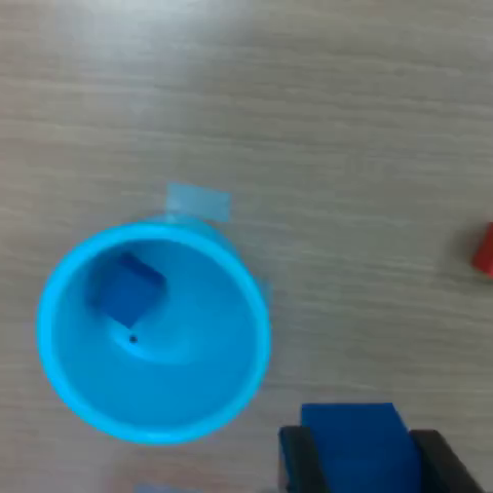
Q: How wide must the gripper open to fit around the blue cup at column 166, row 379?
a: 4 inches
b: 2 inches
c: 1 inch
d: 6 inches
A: a
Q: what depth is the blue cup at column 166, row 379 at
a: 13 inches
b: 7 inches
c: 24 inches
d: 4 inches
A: a
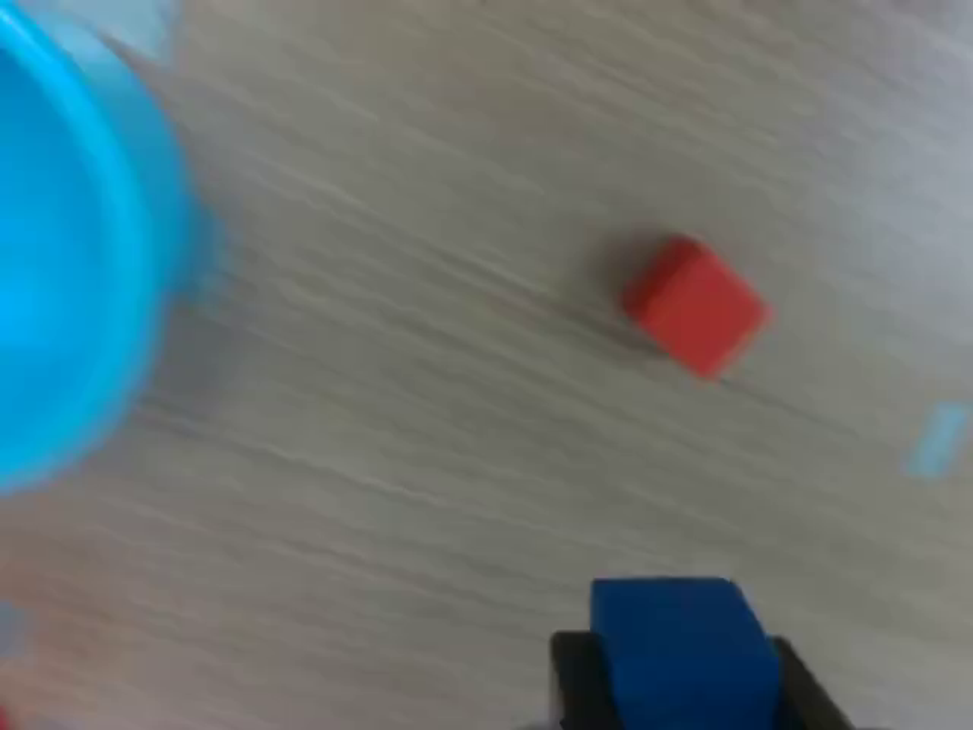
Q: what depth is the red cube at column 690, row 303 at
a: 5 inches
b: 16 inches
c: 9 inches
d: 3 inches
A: c
